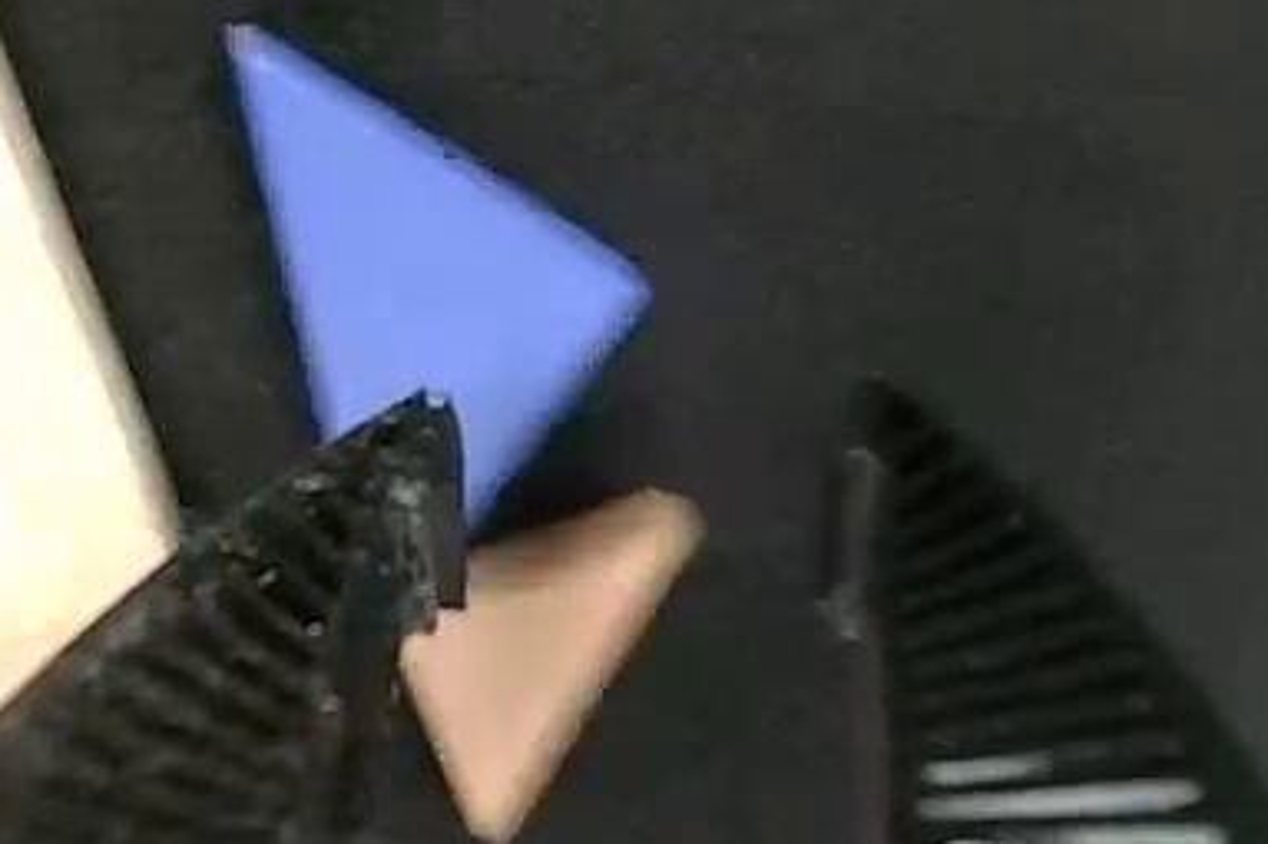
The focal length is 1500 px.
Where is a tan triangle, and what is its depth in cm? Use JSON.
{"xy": [537, 637], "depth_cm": 17.2}
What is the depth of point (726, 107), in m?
0.165
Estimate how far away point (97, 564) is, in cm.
16.2
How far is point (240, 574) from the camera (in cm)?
10.5
